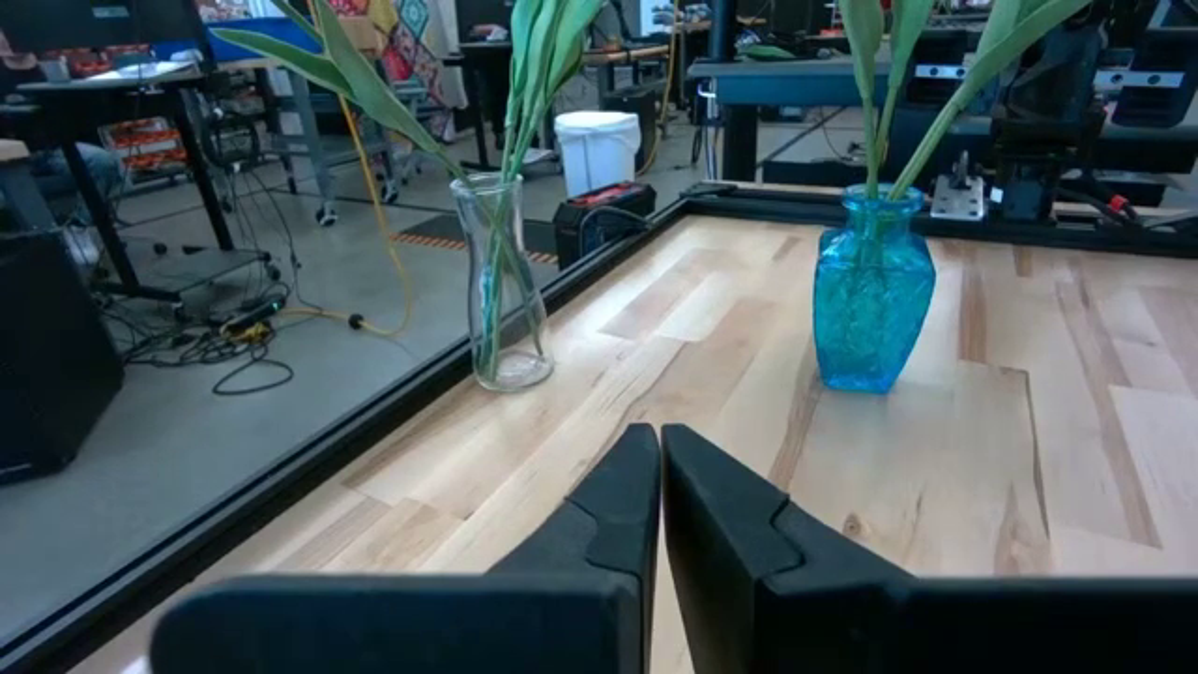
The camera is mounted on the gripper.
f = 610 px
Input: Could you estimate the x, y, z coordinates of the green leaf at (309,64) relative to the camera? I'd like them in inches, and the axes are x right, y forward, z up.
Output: [-5.5, 11.2, 5.2]
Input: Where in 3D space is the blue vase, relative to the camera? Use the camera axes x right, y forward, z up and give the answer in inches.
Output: [6.3, 14.1, 1.6]
